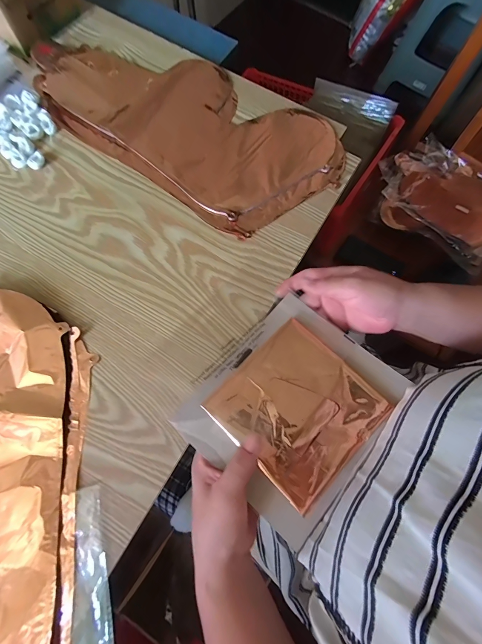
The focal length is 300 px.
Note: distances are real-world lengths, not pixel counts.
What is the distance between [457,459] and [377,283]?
16.0 centimetres

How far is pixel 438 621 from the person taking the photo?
14.8cm

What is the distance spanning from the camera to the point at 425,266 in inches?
27.84

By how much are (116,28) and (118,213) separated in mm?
351

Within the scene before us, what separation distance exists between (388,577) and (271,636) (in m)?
0.152

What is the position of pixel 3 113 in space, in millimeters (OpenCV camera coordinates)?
(-331, -291, 413)

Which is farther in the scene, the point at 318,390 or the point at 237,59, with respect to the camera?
the point at 237,59

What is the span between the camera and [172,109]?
0.432m

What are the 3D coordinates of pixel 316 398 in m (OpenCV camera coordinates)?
(0.076, 0.077, 0.301)

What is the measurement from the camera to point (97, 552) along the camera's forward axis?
0.934ft

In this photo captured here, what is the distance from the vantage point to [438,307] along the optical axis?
0.297 meters

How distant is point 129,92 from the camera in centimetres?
43.7

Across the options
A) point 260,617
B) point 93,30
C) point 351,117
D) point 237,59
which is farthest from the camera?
point 237,59

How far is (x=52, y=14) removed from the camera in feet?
1.525

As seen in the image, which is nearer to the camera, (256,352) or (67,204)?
(256,352)

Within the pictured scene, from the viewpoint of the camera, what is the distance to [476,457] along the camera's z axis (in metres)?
0.187

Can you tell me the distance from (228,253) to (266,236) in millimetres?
55

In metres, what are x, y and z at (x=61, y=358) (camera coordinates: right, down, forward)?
(-0.200, 0.040, 0.331)

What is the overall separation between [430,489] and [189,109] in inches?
20.59

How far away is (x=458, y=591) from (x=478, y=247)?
73.5 centimetres

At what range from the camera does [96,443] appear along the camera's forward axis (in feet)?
1.028

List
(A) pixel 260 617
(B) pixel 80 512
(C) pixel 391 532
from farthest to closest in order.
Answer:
(B) pixel 80 512 > (A) pixel 260 617 > (C) pixel 391 532

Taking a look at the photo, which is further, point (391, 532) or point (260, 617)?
point (260, 617)
